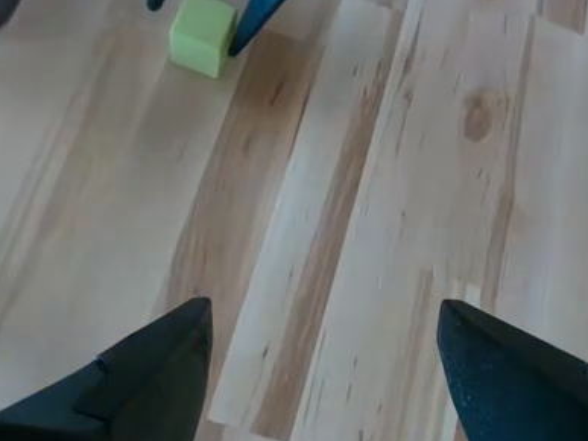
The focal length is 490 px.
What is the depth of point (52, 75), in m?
0.273
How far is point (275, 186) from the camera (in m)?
0.281
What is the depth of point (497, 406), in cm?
8.4
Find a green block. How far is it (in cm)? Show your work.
Pixel: (202, 28)
Endpoints: (174, 23), (228, 43)
Apparent size = √((228 − 174)² + (43 − 23)²) = 58 px
Physical size ≈ 3.1 cm
Distance = focal length × physical size / apparent size = 490 × 3.1 / 58 = 26.2 cm
